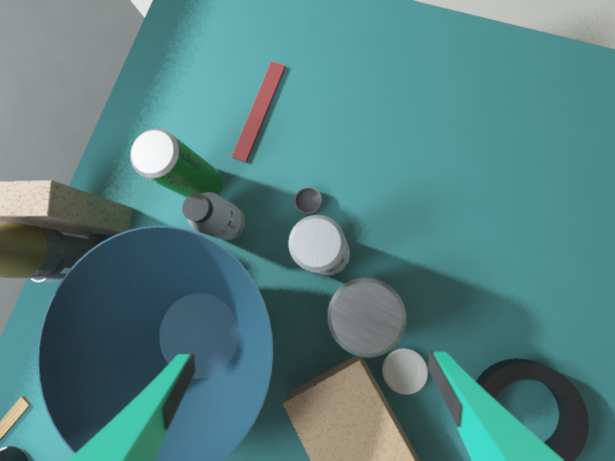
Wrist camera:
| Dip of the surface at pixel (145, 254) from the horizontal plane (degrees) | 60 |
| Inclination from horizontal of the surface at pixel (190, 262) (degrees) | 55 |
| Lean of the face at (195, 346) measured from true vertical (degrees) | 90 |
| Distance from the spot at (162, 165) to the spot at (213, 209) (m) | 0.071 |
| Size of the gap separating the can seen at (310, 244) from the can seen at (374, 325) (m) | 0.018 |
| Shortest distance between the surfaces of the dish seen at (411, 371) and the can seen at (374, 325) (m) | 0.019 |
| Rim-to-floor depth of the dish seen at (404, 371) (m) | 0.006 |
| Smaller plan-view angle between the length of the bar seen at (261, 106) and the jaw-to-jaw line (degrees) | 68 |
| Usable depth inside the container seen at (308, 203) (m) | 0.012 |
